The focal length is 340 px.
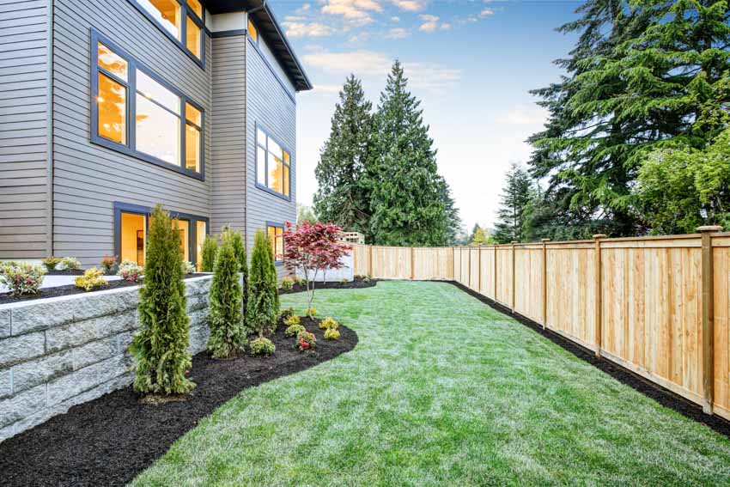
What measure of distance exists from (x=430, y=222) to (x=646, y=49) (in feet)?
43.5

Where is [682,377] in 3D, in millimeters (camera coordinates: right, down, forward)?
(2895, 1222, 3061)

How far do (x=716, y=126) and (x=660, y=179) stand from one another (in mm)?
3968

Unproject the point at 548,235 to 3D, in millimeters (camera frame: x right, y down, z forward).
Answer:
(8648, -365, 15820)

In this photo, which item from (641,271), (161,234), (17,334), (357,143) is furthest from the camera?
(357,143)

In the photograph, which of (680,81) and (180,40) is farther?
(680,81)

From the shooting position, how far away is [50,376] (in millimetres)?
2494

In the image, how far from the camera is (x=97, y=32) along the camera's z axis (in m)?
5.19

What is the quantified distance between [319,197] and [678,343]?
22.5m

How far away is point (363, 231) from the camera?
23609mm

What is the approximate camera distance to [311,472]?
2154 millimetres

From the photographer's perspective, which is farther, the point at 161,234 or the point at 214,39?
the point at 214,39

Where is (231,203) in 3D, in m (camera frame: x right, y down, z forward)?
(-3.36, -0.99, 8.44)

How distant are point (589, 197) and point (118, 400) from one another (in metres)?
15.8

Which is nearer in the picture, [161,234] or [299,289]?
[161,234]

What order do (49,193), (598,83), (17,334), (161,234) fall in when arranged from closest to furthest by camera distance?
(17,334) → (161,234) → (49,193) → (598,83)

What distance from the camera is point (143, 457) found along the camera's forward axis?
7.28 feet

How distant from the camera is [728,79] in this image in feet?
30.4

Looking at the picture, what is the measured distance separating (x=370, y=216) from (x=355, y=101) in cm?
821

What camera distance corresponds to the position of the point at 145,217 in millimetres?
6215

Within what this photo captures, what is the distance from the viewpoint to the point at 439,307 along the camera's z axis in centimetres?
823

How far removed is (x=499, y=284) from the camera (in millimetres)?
8523

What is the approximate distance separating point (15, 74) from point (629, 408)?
8.27 m
